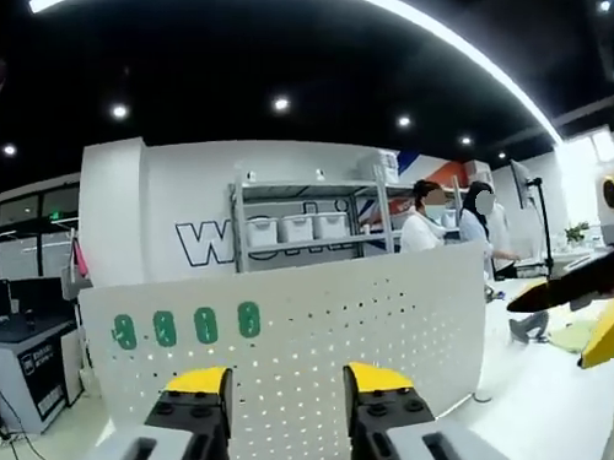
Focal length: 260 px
<question>ok so pixel (x=322, y=36) and pixel (x=159, y=331), which one is further away from the camera in this shot</question>
<answer>pixel (x=322, y=36)</answer>
<question>Where along the depth axis is pixel (x=190, y=209), counting from the camera (centimeters)? Leave out the unit.</question>
<answer>253</answer>
<question>I'd like the distance from the camera to pixel (x=321, y=112). Measure in centimeters. Leave out the unit.</question>
<answer>295</answer>
<question>What's the camera's distance to pixel (x=345, y=237) (centimeters)? Leave out the unit.</question>
<answer>246</answer>
<question>How far does pixel (x=114, y=173) lie from the point of view of this shot (centimeters)? Leave out the unit.</question>
<answer>202</answer>
<question>From pixel (x=159, y=331), how far is pixel (x=345, y=237) (centimeters)? Leave out the unit.</question>
<answer>227</answer>
